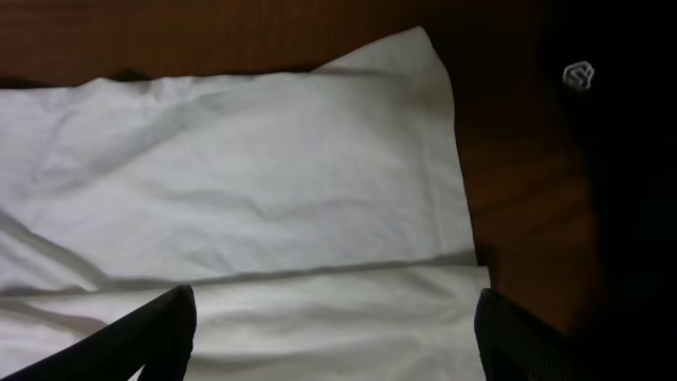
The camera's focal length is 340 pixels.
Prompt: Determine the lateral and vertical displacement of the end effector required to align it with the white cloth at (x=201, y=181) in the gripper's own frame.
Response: left: 9.5 cm, down: 2.4 cm

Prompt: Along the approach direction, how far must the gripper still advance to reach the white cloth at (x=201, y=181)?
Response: 14.9 cm

